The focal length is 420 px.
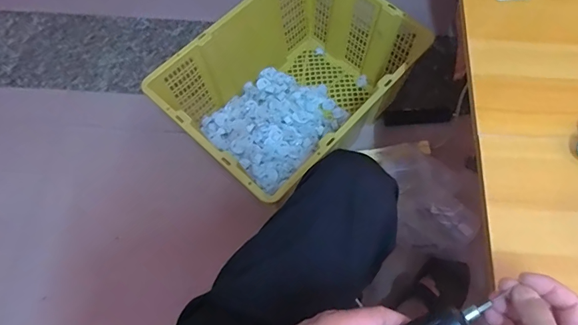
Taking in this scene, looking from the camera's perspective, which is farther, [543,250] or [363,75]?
[363,75]

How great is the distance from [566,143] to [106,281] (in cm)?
90.6

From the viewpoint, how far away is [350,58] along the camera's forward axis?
107.6 centimetres

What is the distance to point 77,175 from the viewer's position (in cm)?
105.6

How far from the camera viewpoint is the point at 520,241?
0.416 m

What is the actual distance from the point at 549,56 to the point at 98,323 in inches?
38.38

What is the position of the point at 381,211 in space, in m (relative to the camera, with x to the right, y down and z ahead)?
(0.105, 0.055, 0.473)

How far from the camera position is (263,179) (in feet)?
2.953

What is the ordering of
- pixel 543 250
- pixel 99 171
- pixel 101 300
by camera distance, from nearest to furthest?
pixel 543 250 < pixel 101 300 < pixel 99 171

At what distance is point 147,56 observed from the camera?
113.7 centimetres

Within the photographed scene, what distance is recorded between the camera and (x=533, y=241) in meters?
0.414

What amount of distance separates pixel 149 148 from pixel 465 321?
0.862 m

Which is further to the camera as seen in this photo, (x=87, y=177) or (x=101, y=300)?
(x=87, y=177)

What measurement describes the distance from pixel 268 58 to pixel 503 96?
673 mm

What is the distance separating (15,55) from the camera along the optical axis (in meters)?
1.154

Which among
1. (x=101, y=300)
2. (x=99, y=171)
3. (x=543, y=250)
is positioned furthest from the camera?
(x=99, y=171)

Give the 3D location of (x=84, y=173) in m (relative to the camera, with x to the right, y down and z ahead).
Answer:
(-0.488, 0.026, 1.055)

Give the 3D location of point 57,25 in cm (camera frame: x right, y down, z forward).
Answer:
(-61.7, -36.9, 116.8)

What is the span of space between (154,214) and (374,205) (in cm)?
67.2

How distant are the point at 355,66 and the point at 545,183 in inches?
27.91

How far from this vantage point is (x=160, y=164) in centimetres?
102.7

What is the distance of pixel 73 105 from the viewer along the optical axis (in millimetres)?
1097
